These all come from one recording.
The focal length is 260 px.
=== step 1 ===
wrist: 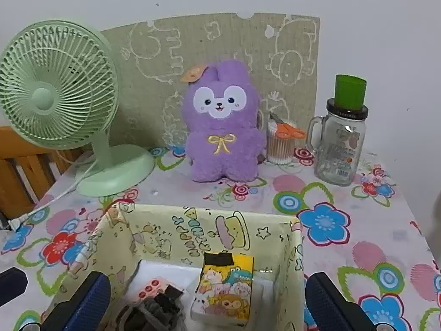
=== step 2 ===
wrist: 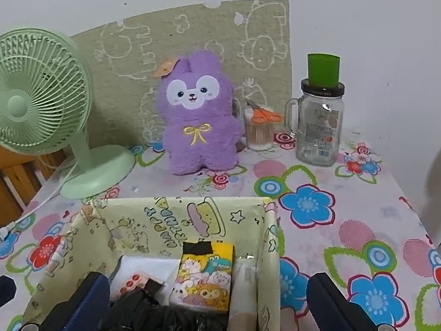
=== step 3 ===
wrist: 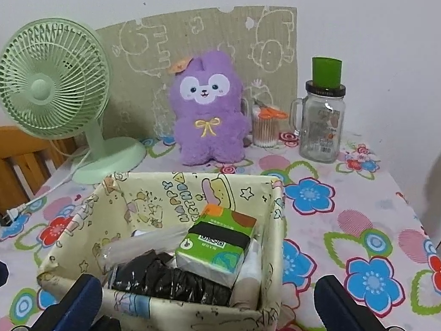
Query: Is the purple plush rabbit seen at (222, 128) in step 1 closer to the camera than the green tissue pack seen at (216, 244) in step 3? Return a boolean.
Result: false
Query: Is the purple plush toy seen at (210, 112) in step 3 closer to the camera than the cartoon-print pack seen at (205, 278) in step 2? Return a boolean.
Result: false
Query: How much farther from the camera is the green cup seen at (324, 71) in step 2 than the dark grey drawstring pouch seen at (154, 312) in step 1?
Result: 10.8 cm
